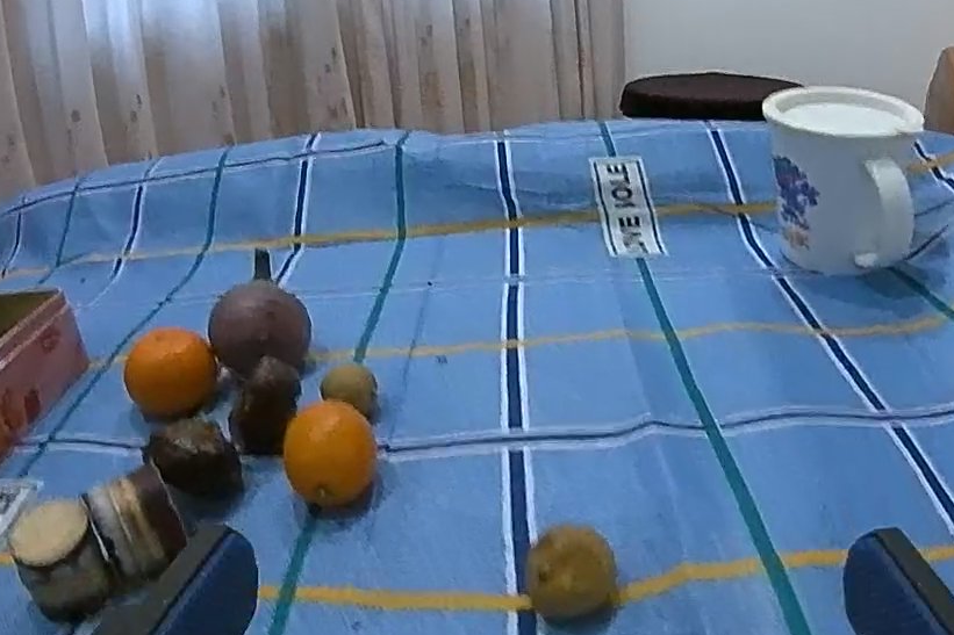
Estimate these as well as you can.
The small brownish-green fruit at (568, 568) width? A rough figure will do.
26 mm

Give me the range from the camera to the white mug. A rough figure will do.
360 mm

